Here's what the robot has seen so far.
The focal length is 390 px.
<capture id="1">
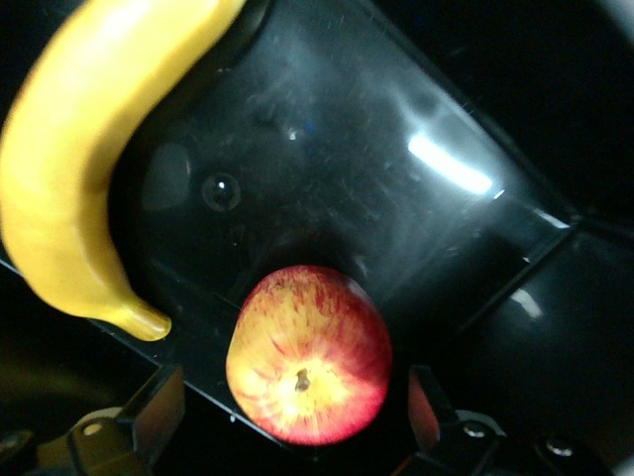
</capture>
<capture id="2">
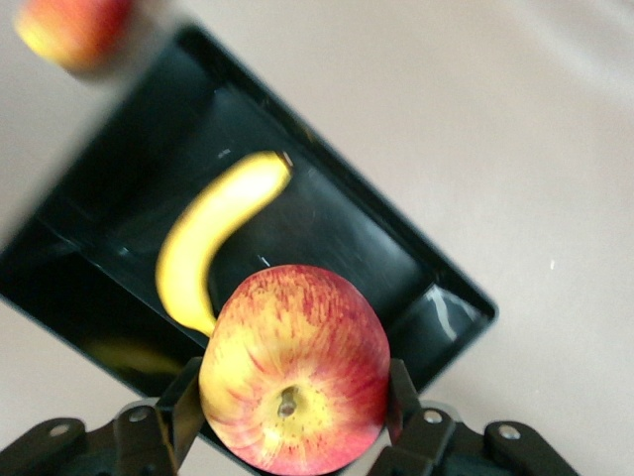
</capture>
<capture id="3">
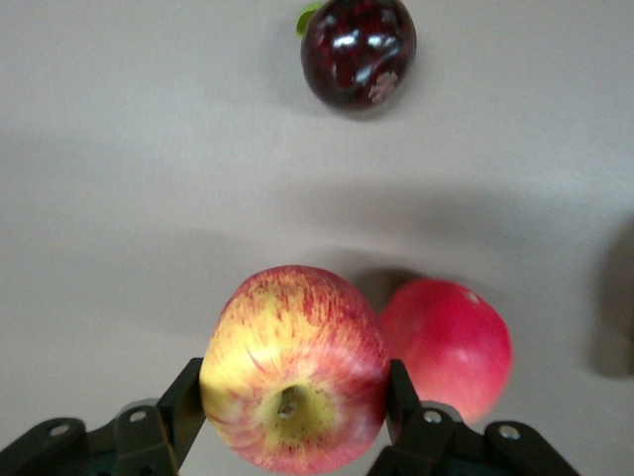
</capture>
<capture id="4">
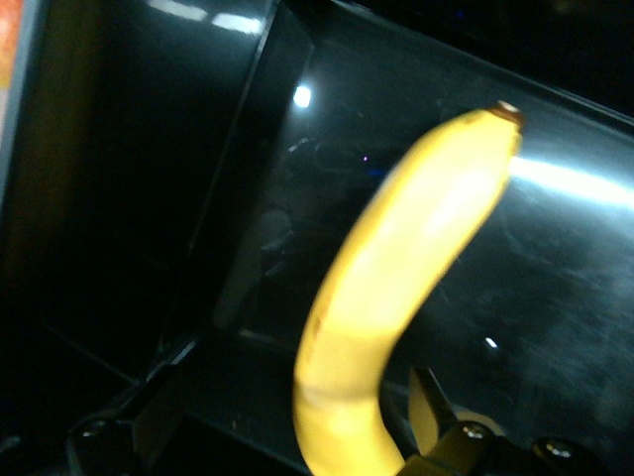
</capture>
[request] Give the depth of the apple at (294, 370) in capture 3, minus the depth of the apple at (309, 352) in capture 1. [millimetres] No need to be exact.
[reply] -23
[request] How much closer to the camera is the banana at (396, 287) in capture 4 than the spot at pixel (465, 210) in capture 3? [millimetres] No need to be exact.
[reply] 113
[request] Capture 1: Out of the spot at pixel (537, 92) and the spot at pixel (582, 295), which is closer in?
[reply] spot at pixel (537, 92)
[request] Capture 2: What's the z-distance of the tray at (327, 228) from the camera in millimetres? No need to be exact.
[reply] 382
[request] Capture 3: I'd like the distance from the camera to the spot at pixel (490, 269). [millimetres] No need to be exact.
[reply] 251
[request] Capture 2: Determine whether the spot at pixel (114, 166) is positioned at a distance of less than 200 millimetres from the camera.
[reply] no
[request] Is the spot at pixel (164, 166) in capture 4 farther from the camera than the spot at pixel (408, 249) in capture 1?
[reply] no
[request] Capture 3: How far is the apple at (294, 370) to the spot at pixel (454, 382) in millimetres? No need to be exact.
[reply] 109
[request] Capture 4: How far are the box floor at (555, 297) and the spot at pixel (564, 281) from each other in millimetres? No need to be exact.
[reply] 8
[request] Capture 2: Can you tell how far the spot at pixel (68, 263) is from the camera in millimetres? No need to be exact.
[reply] 349
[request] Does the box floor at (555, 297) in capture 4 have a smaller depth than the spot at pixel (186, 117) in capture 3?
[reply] yes
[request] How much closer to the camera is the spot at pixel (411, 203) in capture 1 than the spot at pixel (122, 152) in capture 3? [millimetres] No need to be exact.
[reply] 59
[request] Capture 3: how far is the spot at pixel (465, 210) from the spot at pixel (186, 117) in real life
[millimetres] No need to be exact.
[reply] 189
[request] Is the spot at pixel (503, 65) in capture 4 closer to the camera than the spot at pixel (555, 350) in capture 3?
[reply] yes
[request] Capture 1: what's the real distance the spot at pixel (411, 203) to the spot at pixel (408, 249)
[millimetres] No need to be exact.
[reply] 25
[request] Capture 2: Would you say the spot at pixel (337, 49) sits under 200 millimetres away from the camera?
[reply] no
